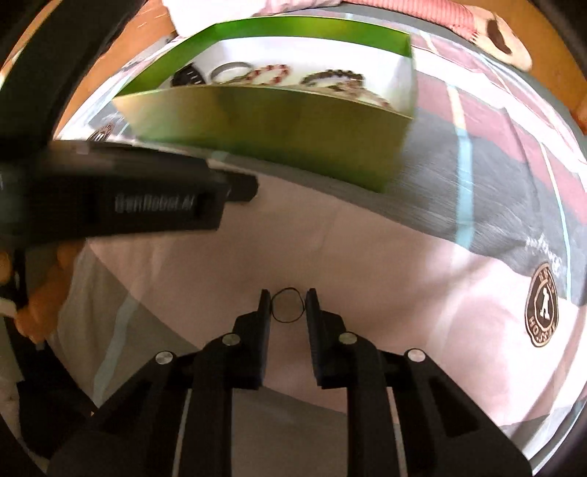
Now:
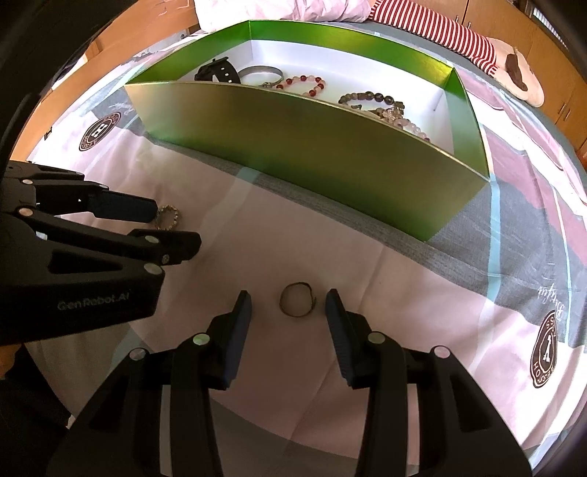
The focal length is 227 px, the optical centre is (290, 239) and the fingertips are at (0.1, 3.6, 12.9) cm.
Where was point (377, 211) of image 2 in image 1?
[333, 171]
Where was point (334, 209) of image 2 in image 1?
[292, 174]
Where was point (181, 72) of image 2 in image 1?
[162, 78]
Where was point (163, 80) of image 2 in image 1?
[146, 89]
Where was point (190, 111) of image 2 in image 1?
[171, 113]
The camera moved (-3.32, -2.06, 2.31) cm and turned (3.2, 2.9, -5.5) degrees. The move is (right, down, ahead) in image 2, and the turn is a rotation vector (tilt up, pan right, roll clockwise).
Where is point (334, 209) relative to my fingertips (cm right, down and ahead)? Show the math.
Same point in image 1: (292, 174)
Lens distortion: small
Corrected for the turn = (292, 174) rotated by (-3.2, -2.9, 5.5) degrees = (286, 187)
Disparity in x = 286 − 334 = -48 px
Pixels from centre = 286 − 290 = -4 px
Depth = (focal length × move right − pixels from centre × move ahead) ÷ disparity = (227 × (-3.32) − (-4) × 2.31) ÷ (-48) = (-753.64 − (-9.24)) ÷ (-48) = -744.4 ÷ (-48) = 15.5 cm
Right of the camera = (x − centre x) × depth ÷ focal length = (334 − 290) × 15.5 ÷ 227 = 3.0 cm
Down from the camera = (y − centre y) × depth ÷ focal length = (209 − 239) × 15.5 ÷ 227 = -2.0 cm
Offset = (right, down, depth) − fingertips = (3.0, -2.0, 15.5) − (0.1, 3.6, 12.9) = (2.9, -5.6, 2.6) cm
Between the fingers? no
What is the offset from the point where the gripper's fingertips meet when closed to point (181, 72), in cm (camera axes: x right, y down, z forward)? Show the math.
Same point in image 1: (162, 78)
Lens distortion: too large to triangulate
Depth by eye ≈ 17.7 cm
Right of the camera ≈ -12.0 cm
Down from the camera ≈ -18.4 cm
Offset = (right, down, depth) − fingertips = (-12.0, -18.4, 17.7) − (0.1, 3.6, 12.9) = (-12.1, -22.0, 4.8) cm
Between the fingers? no
